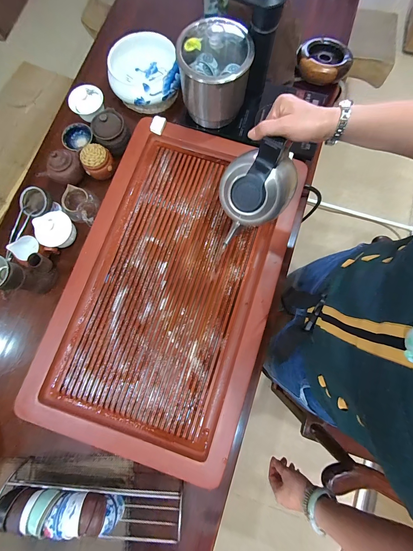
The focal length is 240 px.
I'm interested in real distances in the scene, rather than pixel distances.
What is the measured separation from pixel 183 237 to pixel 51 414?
48.7cm

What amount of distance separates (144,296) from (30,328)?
0.38 meters

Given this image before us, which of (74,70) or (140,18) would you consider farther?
(74,70)

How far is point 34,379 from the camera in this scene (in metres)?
0.54

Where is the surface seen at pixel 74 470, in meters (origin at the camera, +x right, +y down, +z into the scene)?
(-0.299, 0.440, 0.539)

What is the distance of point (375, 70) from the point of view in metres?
1.15

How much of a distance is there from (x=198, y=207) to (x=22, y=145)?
943 mm

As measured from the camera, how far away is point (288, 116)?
344 millimetres

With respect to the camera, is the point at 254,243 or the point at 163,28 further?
the point at 163,28

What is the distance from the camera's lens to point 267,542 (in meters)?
1.13

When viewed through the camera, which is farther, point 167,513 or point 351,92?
point 351,92

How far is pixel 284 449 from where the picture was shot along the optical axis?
1.12m

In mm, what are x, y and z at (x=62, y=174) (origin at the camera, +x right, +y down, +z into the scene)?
(-377, -264, 621)

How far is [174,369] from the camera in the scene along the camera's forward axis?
1.772ft

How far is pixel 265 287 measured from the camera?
0.58 metres

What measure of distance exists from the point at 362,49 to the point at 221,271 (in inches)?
52.83

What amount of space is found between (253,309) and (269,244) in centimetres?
16.3

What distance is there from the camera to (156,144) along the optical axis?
64.1 centimetres

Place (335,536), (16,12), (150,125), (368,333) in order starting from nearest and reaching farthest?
(368,333) → (335,536) → (150,125) → (16,12)

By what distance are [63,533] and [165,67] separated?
112.9 cm

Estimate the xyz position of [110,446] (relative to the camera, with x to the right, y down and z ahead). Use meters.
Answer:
(-0.201, 0.357, 0.499)

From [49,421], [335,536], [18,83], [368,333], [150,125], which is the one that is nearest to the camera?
[368,333]

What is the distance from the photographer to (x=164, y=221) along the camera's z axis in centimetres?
60.3
